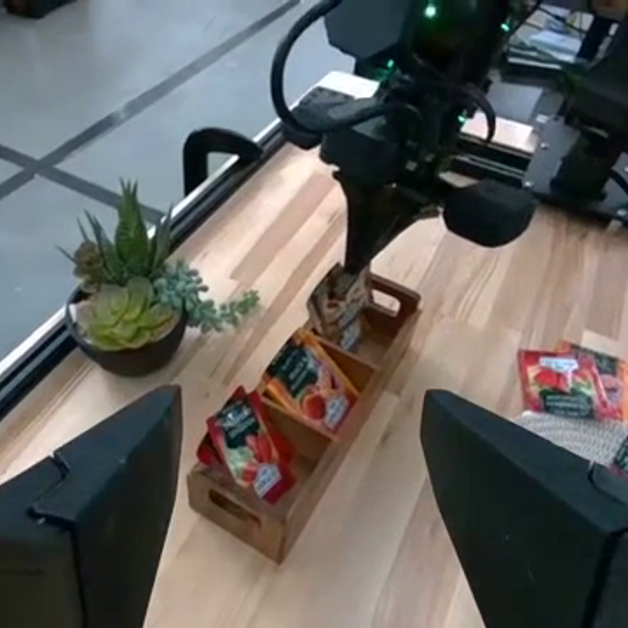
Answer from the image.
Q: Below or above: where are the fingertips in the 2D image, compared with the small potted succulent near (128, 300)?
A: The fingertips appear below the small potted succulent near (128, 300) in the 2D image.
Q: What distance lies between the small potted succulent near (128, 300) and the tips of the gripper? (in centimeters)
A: About 35.4 cm straight-line.
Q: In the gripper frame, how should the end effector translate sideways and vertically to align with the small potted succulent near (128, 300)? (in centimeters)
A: You'd move 11.6 cm left and 8.2 cm down.
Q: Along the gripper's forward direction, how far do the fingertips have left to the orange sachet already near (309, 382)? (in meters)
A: 0.306 m forward.
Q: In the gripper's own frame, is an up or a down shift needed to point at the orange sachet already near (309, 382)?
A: The gripper should go down.
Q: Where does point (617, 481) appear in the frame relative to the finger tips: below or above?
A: In the frame, point (617, 481) is below the finger tips.
